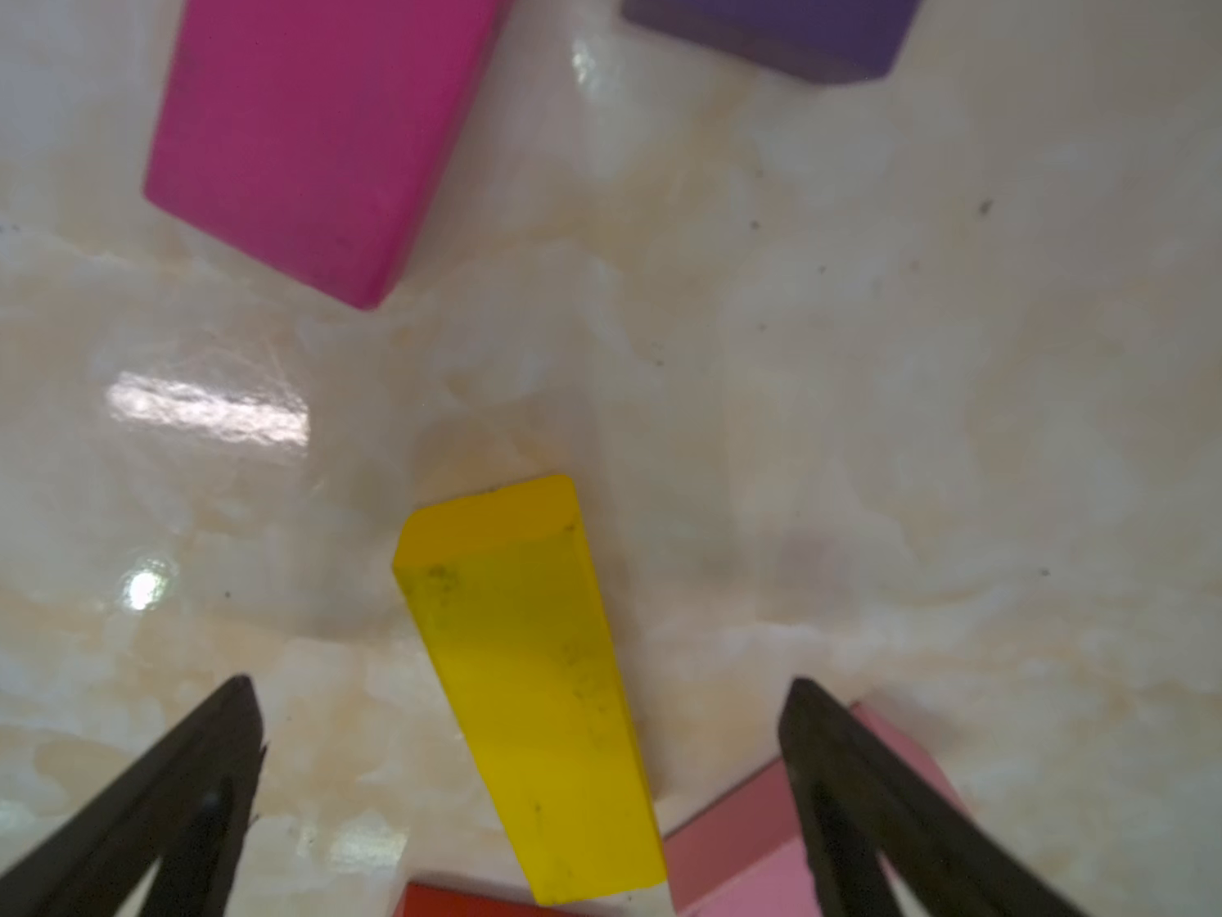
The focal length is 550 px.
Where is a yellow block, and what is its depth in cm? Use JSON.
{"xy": [493, 571], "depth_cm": 8.5}
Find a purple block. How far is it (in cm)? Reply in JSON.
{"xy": [804, 4], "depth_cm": 6.0}
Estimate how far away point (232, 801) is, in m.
0.089
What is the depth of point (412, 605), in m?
0.087
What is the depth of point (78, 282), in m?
0.084
